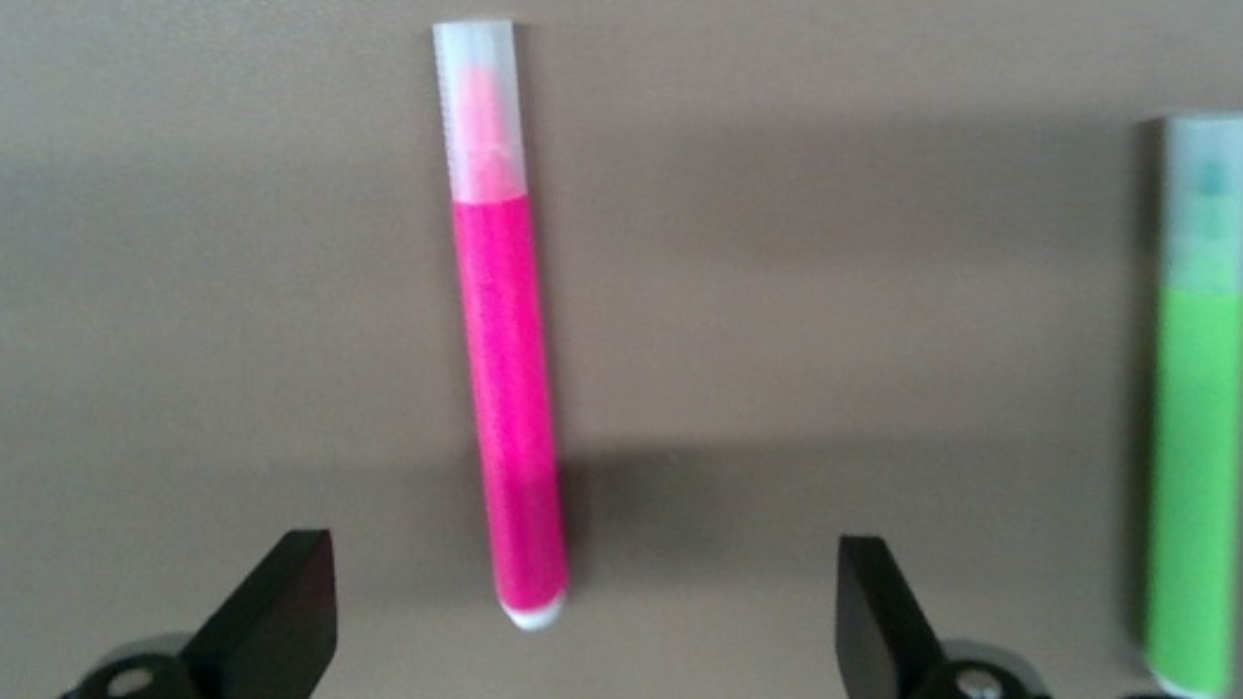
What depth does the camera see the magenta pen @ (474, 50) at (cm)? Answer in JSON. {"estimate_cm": 18.0}
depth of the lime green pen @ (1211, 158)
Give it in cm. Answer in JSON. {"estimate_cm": 18.1}
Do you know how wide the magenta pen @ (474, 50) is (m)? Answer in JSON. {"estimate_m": 0.016}
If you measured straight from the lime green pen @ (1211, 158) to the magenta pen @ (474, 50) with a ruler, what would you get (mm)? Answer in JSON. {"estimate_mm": 149}
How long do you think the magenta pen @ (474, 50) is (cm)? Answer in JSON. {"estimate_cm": 13.2}
